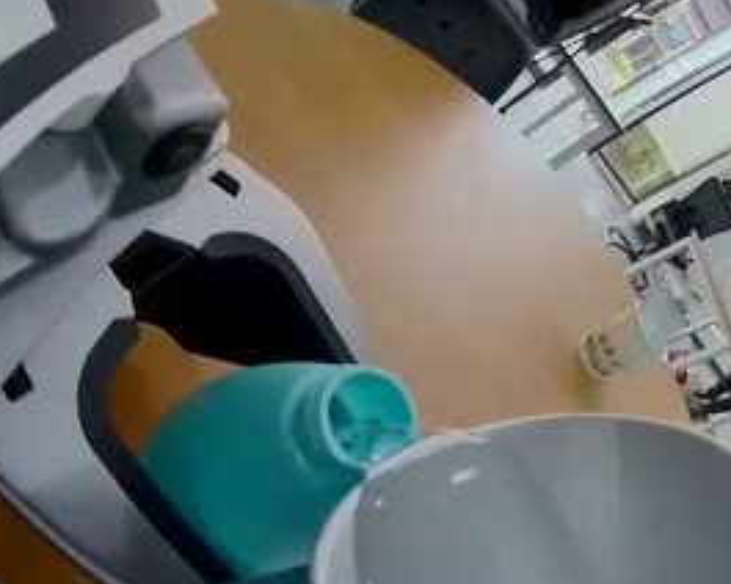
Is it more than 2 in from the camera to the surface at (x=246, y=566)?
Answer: Yep
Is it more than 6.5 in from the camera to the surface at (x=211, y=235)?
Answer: Nope
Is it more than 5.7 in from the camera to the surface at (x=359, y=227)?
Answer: Yep
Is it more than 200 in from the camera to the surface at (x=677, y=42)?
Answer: Nope
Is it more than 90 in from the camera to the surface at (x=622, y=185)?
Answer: Yep
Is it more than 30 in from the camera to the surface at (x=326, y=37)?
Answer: Nope
